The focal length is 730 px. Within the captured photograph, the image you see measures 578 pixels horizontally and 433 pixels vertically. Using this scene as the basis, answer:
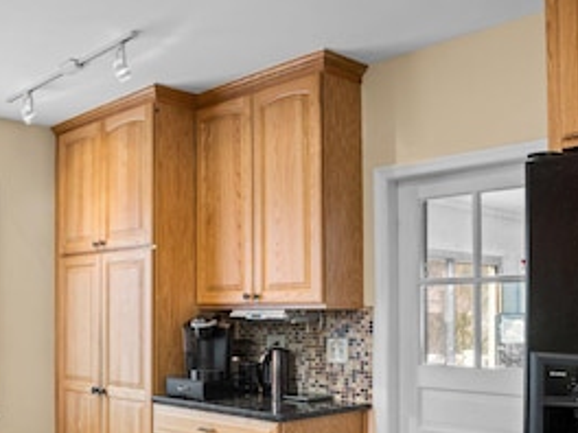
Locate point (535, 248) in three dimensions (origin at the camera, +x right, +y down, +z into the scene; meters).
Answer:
(0.67, 0.10, 2.24)

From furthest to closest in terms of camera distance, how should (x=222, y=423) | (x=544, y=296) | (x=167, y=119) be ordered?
1. (x=167, y=119)
2. (x=222, y=423)
3. (x=544, y=296)

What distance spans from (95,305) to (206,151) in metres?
1.13

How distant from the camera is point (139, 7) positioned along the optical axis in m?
3.01

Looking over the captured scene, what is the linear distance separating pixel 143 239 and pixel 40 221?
3.19 feet

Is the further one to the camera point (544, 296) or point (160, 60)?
point (160, 60)

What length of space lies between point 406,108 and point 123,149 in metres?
1.55

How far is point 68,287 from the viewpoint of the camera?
4.51 meters

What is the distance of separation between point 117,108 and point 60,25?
1.15m

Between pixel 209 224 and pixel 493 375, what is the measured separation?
1.65 metres

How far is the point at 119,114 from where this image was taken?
425cm

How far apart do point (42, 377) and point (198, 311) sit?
1.19 meters

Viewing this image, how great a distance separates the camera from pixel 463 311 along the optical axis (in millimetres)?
3555

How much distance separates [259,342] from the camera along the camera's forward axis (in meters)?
4.25

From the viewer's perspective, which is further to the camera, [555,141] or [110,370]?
[110,370]

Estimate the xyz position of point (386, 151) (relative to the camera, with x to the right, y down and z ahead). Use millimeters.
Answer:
(440, -298, 3780)

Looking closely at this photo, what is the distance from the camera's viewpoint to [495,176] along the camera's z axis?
353 centimetres

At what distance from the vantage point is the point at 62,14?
3004 mm

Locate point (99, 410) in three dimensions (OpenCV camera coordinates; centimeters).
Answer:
(-112, 115, 417)

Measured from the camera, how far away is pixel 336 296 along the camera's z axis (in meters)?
3.62

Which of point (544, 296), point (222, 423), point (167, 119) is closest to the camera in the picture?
point (544, 296)

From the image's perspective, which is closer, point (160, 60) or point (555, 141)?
point (555, 141)

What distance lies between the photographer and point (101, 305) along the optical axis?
4232 mm
